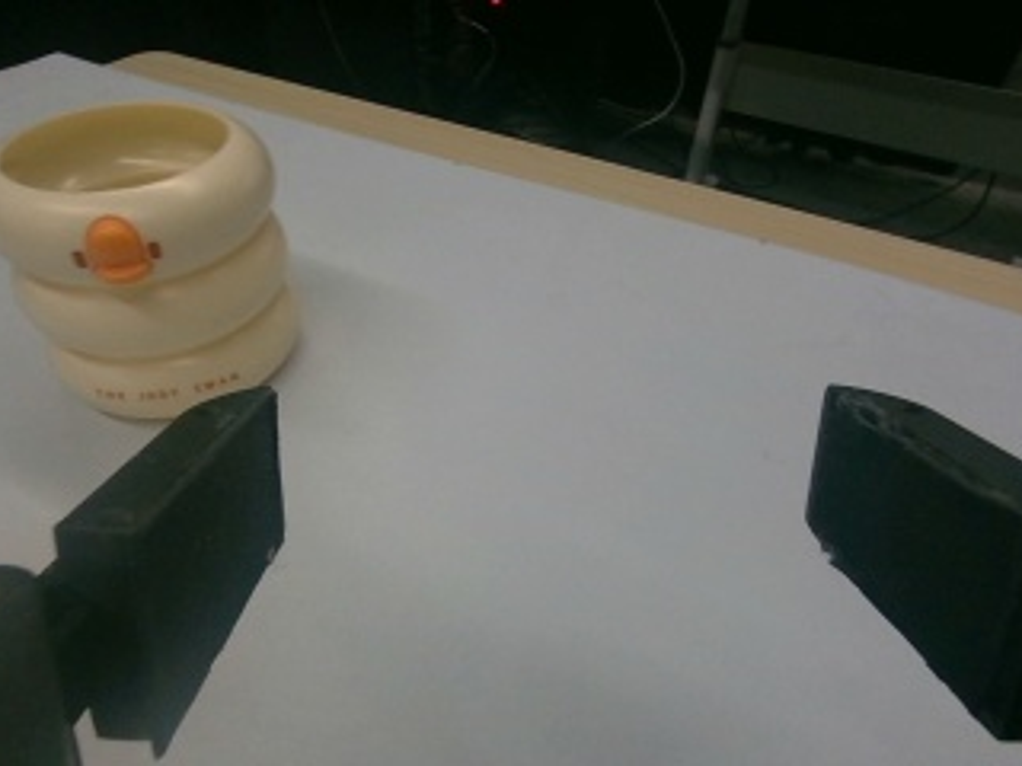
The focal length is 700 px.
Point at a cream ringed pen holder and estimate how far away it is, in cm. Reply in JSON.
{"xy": [135, 253], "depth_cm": 22.0}
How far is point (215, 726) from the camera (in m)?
0.195
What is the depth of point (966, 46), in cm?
154.8
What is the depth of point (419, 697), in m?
0.203
